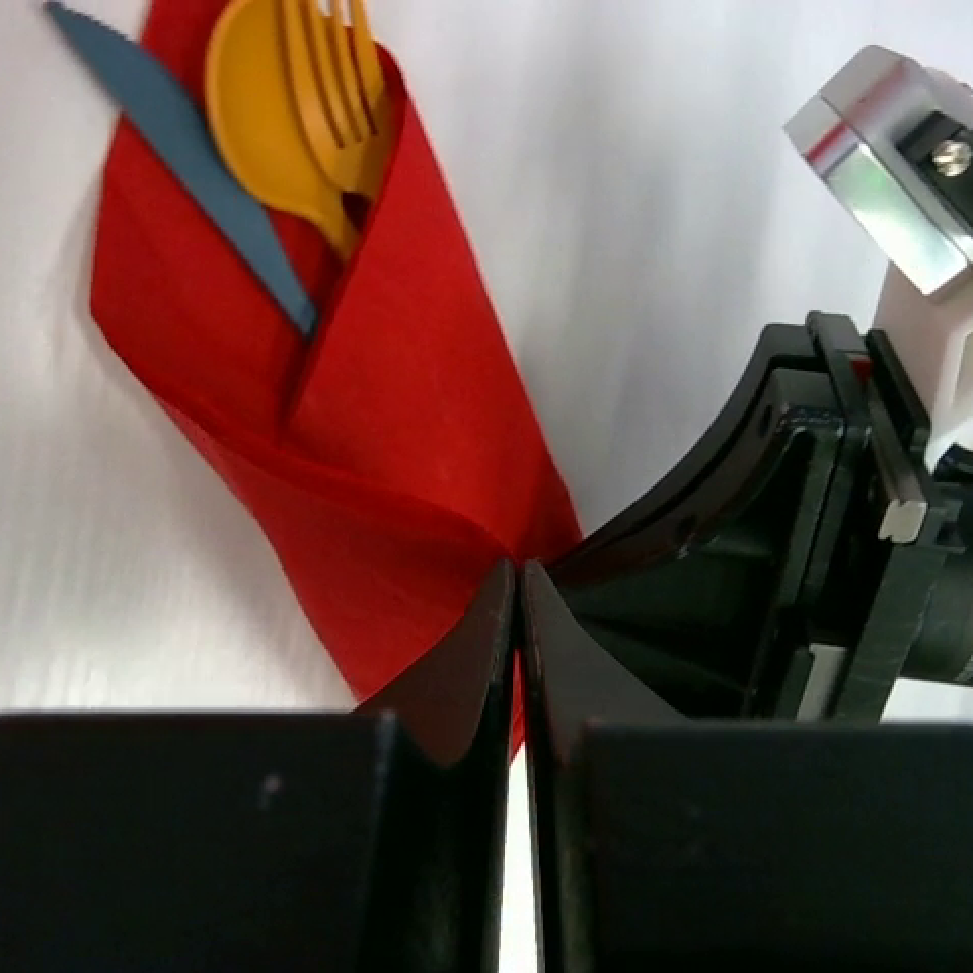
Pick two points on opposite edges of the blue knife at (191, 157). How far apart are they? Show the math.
Physical span ≈ 1.1 cm
Opposite edges: (173, 172), (212, 140)
Span in pixels = √((212 - 173)² + (172 - 140)²) = 50 px
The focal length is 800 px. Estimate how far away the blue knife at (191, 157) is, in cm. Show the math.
Distance = focal length × physical span / span in pixels = 800 × 1.1 / 50 = 17.6 cm
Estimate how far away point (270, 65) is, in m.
0.177
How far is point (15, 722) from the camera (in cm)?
3.5
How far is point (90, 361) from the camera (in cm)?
16.8
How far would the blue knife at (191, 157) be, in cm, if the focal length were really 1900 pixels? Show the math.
Distance = focal length × physical span / span in pixels = 1900 × 1.1 / 50 = 41.8 cm
